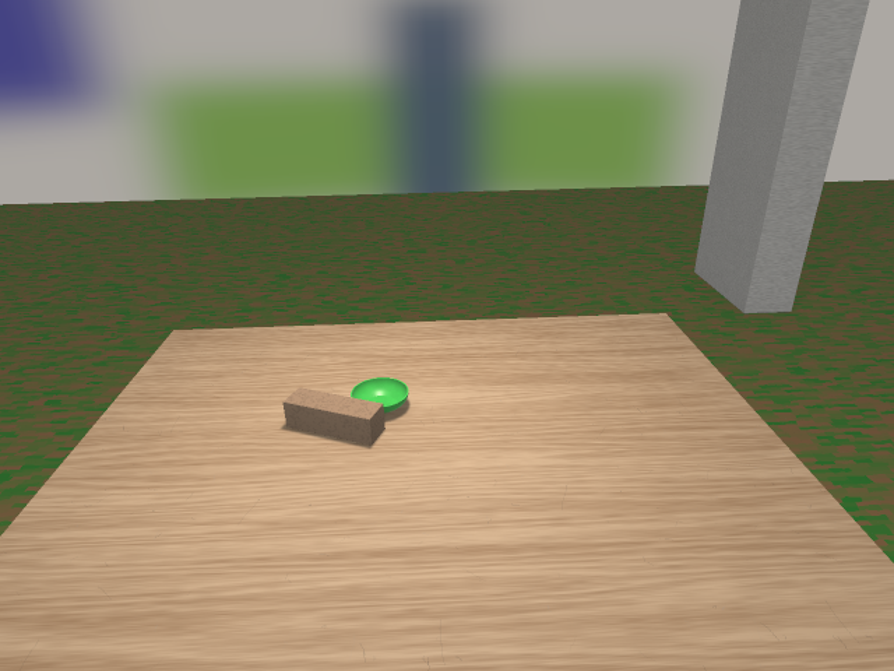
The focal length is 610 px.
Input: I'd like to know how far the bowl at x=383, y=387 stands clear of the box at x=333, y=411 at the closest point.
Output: 1 cm
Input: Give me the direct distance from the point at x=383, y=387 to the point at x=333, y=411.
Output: 14 cm
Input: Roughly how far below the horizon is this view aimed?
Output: 26°
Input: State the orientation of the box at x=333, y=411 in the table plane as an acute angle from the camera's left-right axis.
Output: 20°
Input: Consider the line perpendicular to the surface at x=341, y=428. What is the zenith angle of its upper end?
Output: 90°
